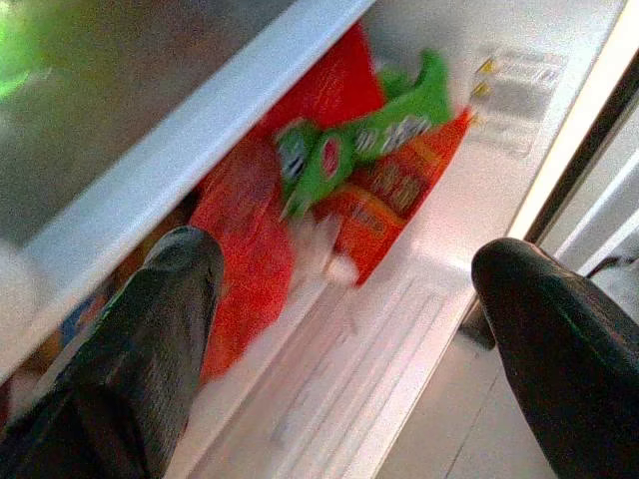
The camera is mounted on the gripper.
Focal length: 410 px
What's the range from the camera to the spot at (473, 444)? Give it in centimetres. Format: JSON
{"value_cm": 61.3}
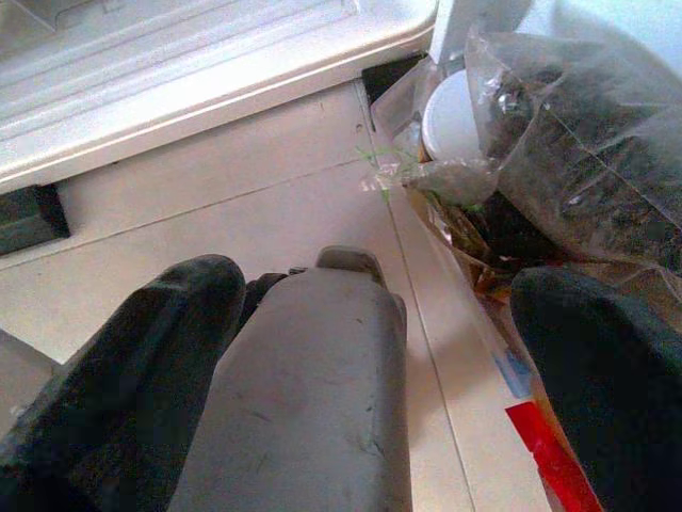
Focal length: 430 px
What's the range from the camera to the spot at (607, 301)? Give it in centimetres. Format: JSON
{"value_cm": 7.4}
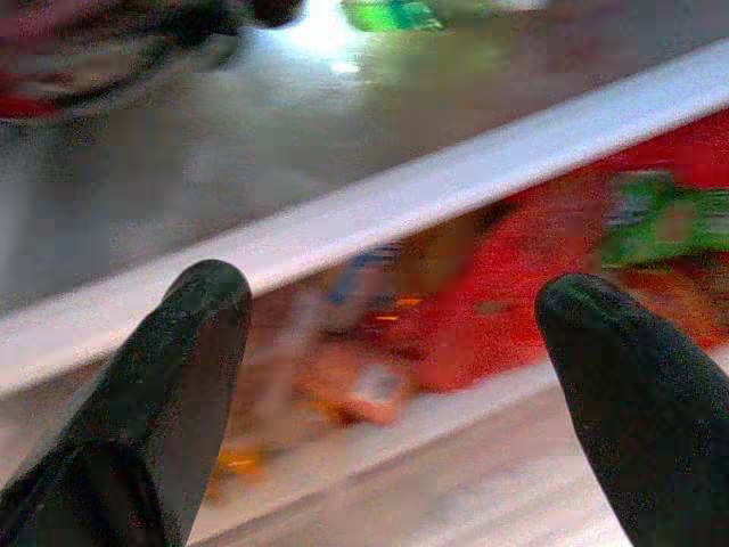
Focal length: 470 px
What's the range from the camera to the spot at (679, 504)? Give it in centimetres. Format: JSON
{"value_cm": 6.4}
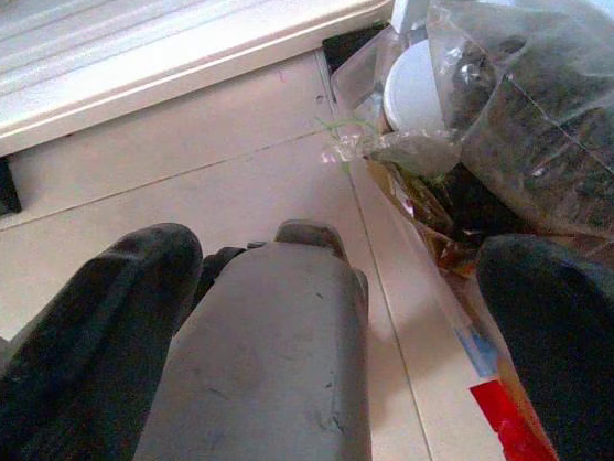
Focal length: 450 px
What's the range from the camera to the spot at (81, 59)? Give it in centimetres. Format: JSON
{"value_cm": 43.2}
